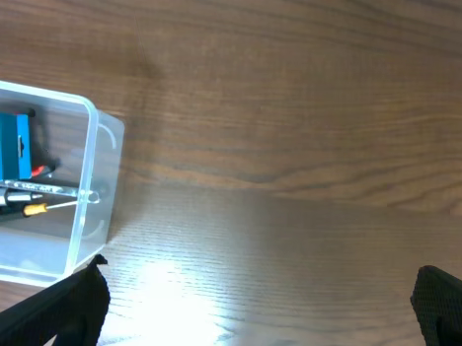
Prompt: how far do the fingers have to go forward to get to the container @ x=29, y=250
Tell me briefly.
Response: It's 250 millimetres.

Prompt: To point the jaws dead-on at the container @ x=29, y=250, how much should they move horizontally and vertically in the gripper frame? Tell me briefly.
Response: It's 290 millimetres left and 182 millimetres down.

